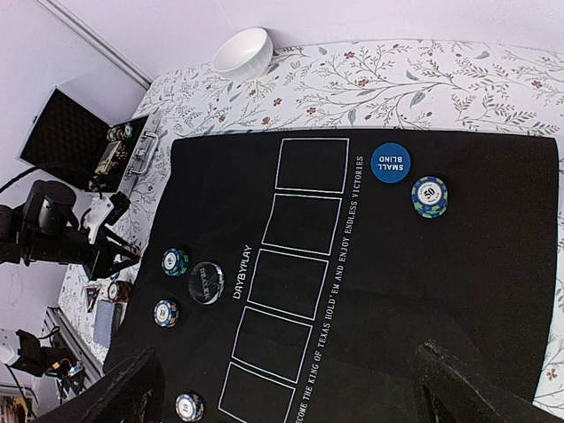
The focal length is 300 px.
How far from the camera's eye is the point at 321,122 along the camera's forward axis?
0.424 m

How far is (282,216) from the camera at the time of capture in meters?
0.393

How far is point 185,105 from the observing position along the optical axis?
62.5 centimetres

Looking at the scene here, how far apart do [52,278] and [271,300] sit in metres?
0.721

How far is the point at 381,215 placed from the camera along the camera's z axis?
330 millimetres

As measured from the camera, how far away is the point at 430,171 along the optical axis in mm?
316

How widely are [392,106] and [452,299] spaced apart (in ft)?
0.846

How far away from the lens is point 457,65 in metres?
0.346

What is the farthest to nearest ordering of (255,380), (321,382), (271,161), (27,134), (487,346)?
(27,134) → (271,161) → (255,380) → (321,382) → (487,346)

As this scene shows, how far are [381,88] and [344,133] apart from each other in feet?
0.329

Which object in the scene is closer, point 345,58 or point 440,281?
point 440,281

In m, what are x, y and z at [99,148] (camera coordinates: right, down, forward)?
(-0.499, -0.170, 0.711)

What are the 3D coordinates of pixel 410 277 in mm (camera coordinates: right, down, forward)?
(134, 69, 290)

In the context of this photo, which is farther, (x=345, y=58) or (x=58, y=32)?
(x=58, y=32)

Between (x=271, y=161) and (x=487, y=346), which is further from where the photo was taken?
(x=271, y=161)

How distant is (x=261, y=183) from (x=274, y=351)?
0.224 metres

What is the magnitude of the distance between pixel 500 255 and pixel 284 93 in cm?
40.0

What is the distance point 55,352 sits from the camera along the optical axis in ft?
1.630

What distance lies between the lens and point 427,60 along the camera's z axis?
37.2 centimetres

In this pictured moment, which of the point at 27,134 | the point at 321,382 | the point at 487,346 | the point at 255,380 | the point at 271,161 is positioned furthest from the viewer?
the point at 27,134

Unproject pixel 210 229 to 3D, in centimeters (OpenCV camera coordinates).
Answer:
(-10.8, 2.7, 44.5)

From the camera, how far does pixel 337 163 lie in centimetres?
37.3

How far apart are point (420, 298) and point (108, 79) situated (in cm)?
90.7
